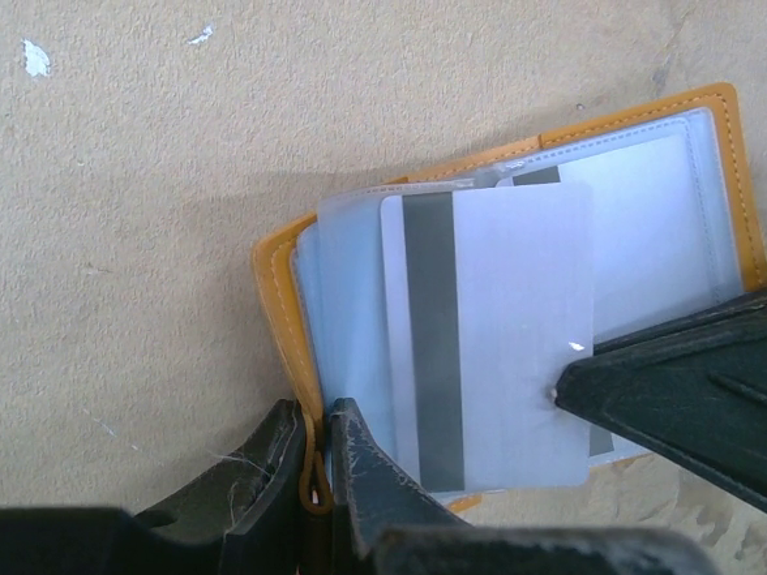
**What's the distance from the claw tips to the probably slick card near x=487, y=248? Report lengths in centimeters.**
6.3cm

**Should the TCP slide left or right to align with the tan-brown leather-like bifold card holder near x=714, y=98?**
Right

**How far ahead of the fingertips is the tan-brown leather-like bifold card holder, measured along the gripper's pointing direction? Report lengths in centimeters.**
7.7cm

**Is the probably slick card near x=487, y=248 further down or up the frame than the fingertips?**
Up

